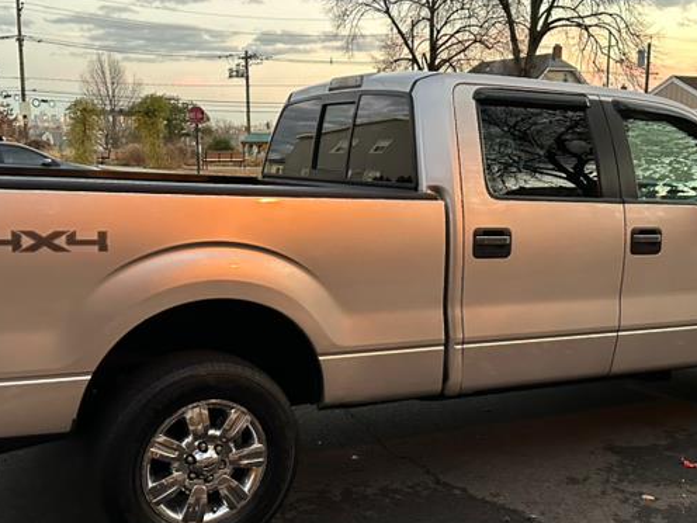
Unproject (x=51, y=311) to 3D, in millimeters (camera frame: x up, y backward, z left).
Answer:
(-186, -3334, 1095)

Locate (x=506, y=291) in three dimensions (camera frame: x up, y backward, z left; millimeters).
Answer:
(-146, -4318, -757)

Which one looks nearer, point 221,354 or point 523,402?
point 221,354

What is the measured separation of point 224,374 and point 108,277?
1.99ft

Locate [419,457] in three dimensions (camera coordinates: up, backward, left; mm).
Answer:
(-1109, -5052, -402)

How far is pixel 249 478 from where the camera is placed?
3.77 meters

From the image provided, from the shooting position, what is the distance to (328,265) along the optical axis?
3.85 m

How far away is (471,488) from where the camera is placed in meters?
4.60

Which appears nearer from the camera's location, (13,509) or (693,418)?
(13,509)

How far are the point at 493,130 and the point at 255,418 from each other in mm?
1843

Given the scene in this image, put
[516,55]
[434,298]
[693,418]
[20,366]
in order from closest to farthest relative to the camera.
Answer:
[20,366] → [434,298] → [693,418] → [516,55]

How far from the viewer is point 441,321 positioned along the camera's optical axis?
418cm

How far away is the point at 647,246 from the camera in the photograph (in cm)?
475

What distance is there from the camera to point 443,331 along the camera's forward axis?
4.19 meters

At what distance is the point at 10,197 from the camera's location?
3225 mm

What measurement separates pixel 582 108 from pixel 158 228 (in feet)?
8.01

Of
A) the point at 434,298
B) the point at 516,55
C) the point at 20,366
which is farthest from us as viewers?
the point at 516,55

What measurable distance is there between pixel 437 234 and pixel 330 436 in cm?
186

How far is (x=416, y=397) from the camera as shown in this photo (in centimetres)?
428

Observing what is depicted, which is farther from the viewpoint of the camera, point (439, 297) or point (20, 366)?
point (439, 297)

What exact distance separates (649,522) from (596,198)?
162 cm

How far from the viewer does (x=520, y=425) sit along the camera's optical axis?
18.6ft

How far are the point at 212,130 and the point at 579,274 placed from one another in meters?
73.7
